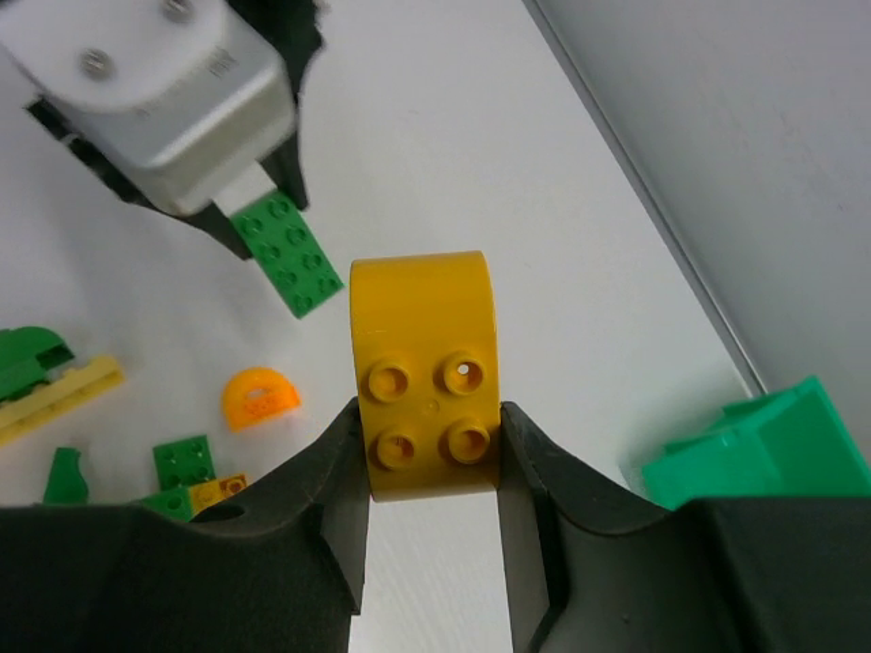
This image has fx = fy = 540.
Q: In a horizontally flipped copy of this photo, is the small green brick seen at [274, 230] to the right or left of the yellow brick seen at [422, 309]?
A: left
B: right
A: B: right
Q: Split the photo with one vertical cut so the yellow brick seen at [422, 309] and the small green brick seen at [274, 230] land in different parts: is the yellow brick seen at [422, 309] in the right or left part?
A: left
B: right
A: B: right
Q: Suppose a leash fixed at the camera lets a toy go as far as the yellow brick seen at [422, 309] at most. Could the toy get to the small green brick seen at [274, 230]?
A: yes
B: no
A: B: no
